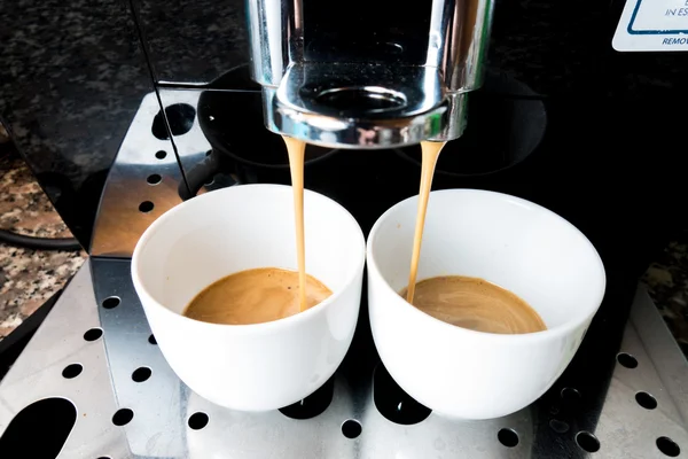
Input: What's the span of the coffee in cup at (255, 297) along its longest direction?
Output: 4.7 cm
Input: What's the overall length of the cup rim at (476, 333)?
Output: 6.3 cm
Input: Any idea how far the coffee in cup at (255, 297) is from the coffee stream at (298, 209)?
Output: 4.3 cm
